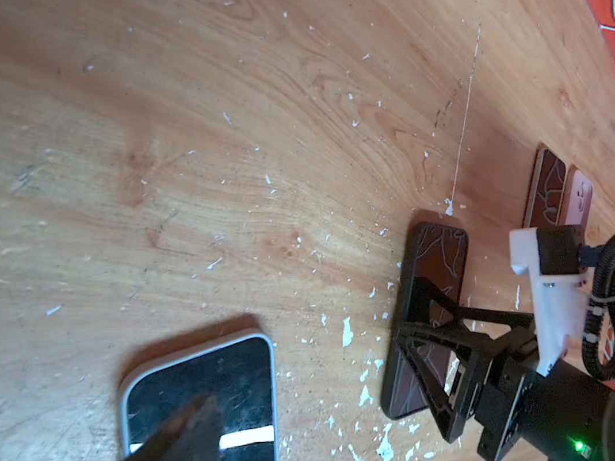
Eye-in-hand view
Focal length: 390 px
Input: Distance of point (337,375) from the lens? Report lengths in centimeters.
Output: The estimated depth of point (337,375) from the camera is 29.3 centimeters.
Input: quick q: point (224,175) under 30 centimeters from the cam?
Output: yes
Input: How far is point (542,222) located from point (396,57)? Report lengths in centimeters.
Output: A straight line from point (542,222) to point (396,57) would be 28.7 centimeters long.
Input: What depth would a depth sensor at the camera report for point (123,248)? Report lengths in centimeters.
Output: The camera is separated from point (123,248) by 21.4 centimeters.
Input: Check which of point (396,57) and point (542,222) is farther from the camera.
Output: For point (396,57) versus point (542,222), the deeper object is point (542,222).
Input: Range to point (557,408)? Report lengths in centimeters.
Output: The z-distance from the camera to point (557,408) is 22.3 centimeters.
Input: What depth does the camera see point (306,361) at? Report lengths in centimeters.
Output: Point (306,361) has a depth from the camera of 27.8 centimeters.
Input: I'm wondering how far point (224,175) is from point (337,375). Report lengths in centimeters.
Output: Between point (337,375) and point (224,175), the distance is 15.6 centimeters.
